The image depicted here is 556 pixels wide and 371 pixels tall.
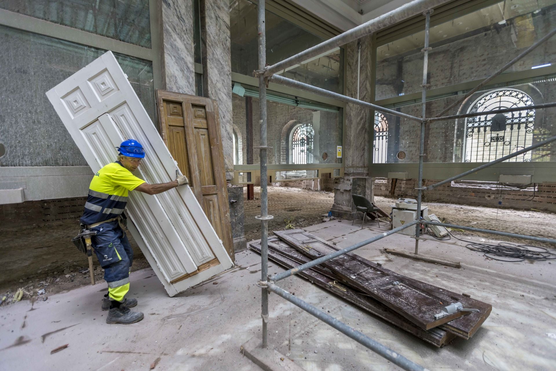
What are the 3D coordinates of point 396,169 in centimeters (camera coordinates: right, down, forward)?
(282, -38, 556)

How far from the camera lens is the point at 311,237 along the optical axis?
13.2ft

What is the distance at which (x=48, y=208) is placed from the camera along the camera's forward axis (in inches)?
241

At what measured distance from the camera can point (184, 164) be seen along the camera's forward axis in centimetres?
300

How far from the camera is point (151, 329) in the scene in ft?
6.81

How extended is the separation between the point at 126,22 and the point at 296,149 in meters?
4.35

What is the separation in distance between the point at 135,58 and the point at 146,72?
0.19 meters

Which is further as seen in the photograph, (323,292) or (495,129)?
(495,129)

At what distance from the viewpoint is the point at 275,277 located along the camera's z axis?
164 centimetres

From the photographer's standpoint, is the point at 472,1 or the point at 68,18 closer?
the point at 68,18

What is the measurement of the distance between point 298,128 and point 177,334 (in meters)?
6.61

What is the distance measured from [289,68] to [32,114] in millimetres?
4311

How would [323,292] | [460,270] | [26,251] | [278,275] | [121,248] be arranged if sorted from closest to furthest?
[278,275] < [121,248] < [323,292] < [460,270] < [26,251]

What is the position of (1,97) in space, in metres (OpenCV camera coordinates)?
(-2.84, -0.91, 2.41)

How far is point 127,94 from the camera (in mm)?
2350

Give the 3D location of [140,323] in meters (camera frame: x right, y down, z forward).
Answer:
(-1.28, 1.27, 2.17)

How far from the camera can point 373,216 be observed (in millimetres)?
5820

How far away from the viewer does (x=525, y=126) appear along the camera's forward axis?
209 inches

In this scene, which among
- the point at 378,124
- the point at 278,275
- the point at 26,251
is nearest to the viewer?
the point at 278,275

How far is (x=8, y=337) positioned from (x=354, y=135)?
20.9 feet

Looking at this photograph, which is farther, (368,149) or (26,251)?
(368,149)

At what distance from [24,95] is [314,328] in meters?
3.80

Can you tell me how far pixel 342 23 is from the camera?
17.9 feet
